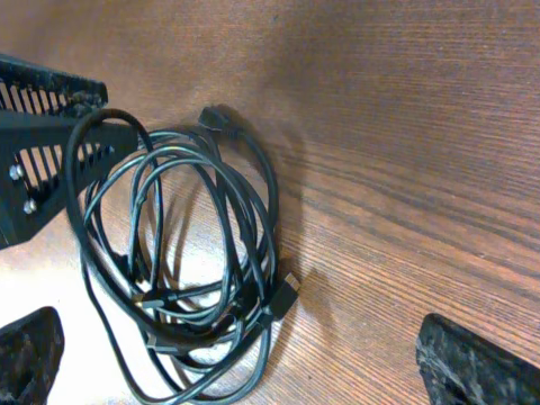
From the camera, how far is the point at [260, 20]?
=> 25.7cm
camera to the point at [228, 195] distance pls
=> 23.2cm
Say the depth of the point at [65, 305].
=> 37.0cm
